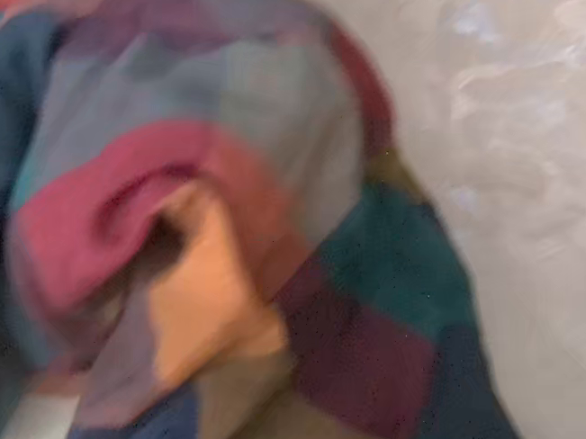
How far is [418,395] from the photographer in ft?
0.564

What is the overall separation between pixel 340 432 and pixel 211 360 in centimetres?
5.8

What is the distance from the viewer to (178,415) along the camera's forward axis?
152mm

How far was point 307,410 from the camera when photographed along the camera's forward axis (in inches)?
6.94

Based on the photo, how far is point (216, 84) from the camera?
12.8 centimetres

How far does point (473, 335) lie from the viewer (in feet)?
0.618

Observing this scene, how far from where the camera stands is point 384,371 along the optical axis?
0.179 meters

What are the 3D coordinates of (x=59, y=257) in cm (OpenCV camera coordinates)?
(-4.8, 0.8, 12.0)

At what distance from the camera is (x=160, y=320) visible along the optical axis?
0.129 meters

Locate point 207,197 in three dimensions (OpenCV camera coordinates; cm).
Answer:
(-1.6, -0.3, 11.1)

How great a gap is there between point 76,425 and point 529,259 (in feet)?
0.543

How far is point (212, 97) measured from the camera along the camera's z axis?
0.124m

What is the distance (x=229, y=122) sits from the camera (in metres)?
0.118

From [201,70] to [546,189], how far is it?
0.508ft

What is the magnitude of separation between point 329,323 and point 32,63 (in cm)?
10.8

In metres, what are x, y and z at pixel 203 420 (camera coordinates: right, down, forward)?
(-0.023, 0.048, 0.147)
